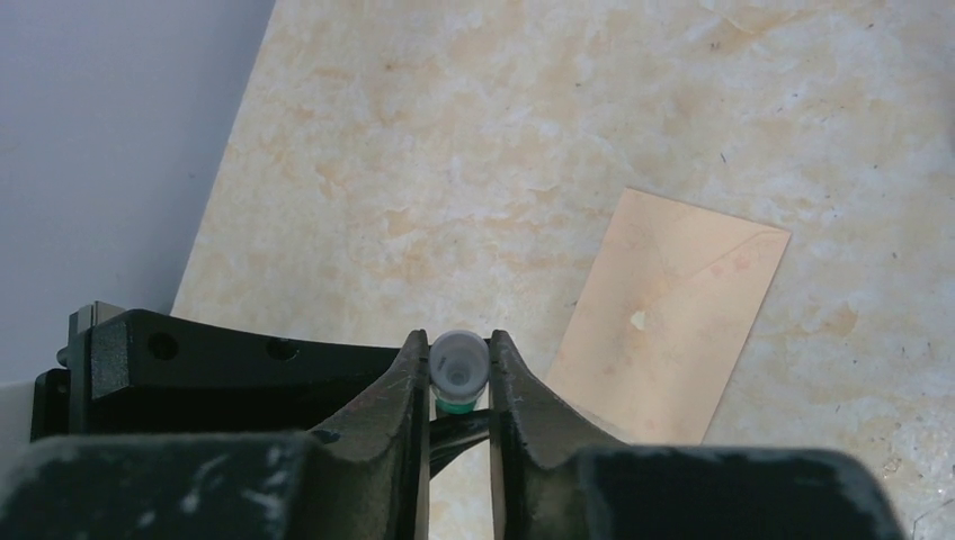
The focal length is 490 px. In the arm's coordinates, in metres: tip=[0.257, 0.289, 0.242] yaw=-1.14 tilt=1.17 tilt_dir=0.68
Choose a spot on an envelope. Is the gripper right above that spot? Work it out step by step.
Envelope: at (687, 259)
Spot straight below the gripper: (632, 367)
Offset right in the picture ≈ 0.043 m
Offset up in the picture ≈ 0.072 m
Picture right, in the arm's axes = (cos(yaw), sin(yaw)) = (cos(-1.14), sin(-1.14)) = (0.418, -0.909)
Picture up, in the arm's axes = (-sin(yaw), cos(yaw)) = (0.909, 0.418)
Move = offset right × picture right + offset up × picture up = 0.043 × (0.418, -0.909) + 0.072 × (0.909, 0.418) = (0.083, -0.009) m
Goal = tip + move = (0.257, 0.289) + (0.083, -0.009) = (0.340, 0.280) m
Length of the move = √(0.083² + (-0.009)²) = 0.083 m
Lined up (within 0.02 m)? 0.083 ≥ 0.02, so no
